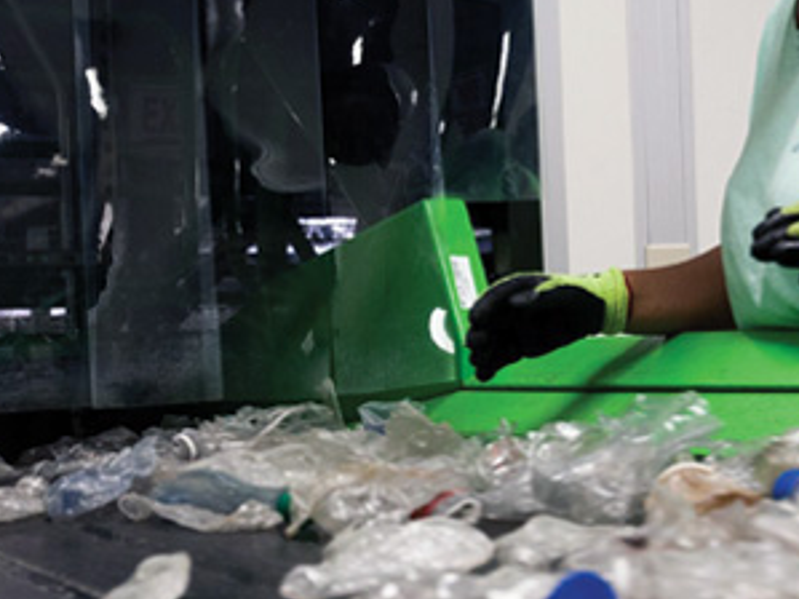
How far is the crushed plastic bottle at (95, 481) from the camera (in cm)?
140.2
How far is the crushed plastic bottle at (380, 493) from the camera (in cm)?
114.3
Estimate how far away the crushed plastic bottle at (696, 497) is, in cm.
96.5
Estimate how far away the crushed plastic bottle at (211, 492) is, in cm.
127.5
